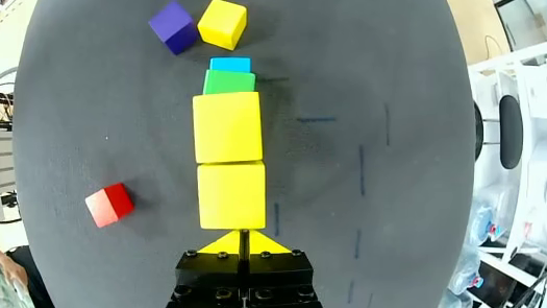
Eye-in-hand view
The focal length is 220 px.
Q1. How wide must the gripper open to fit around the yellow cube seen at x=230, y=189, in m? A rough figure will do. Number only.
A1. 0.03

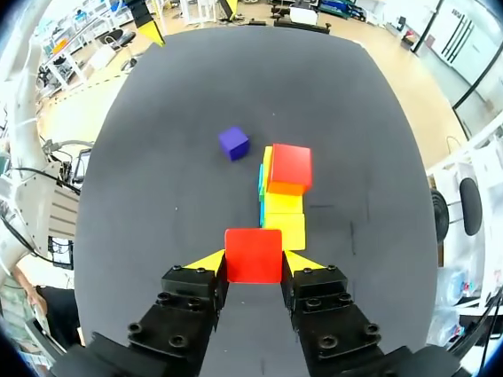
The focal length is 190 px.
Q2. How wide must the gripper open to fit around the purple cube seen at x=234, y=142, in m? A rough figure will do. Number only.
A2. 0.03

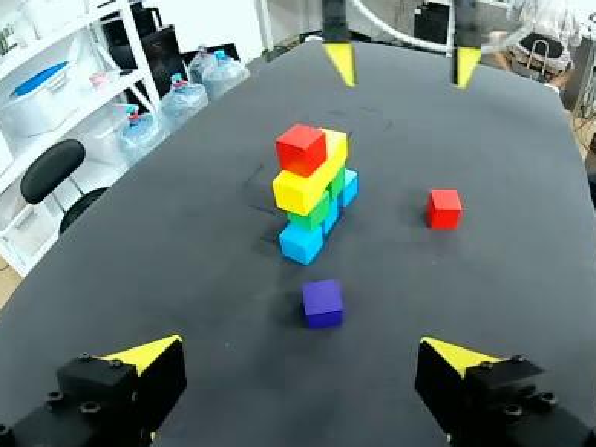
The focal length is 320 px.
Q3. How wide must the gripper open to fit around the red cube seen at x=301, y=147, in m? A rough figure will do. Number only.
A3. 0.04

